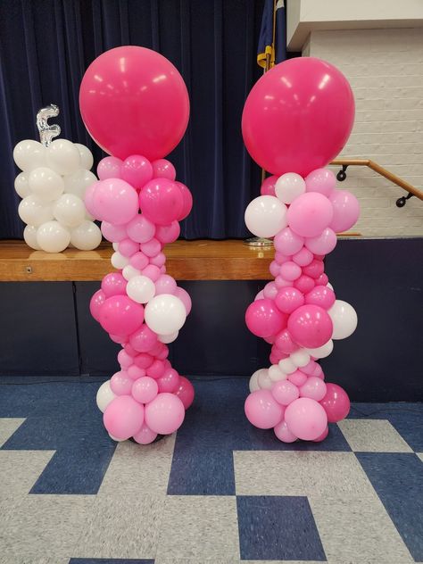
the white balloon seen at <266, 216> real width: 0.22 m
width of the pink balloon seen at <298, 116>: 0.54 m
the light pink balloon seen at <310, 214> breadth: 0.24 m
